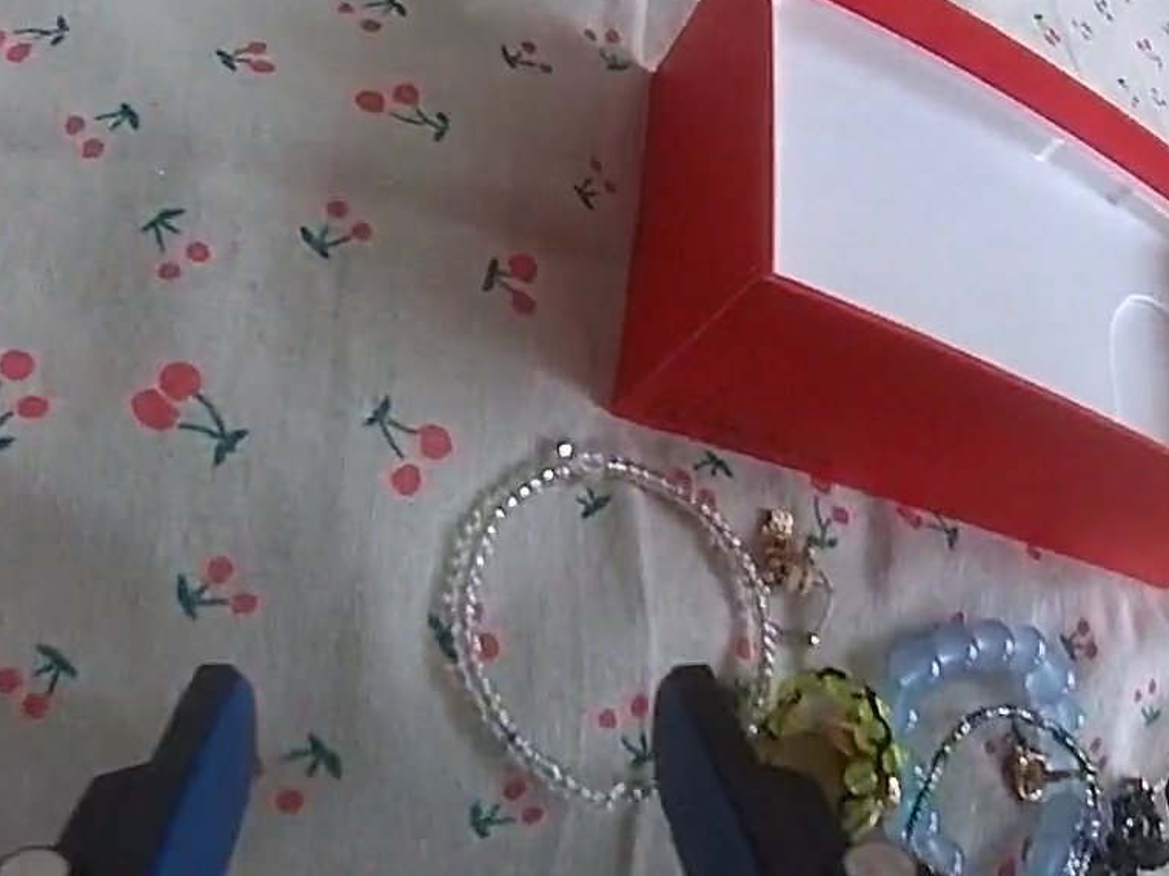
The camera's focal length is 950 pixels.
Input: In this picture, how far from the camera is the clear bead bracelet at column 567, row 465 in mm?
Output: approximately 166 millimetres
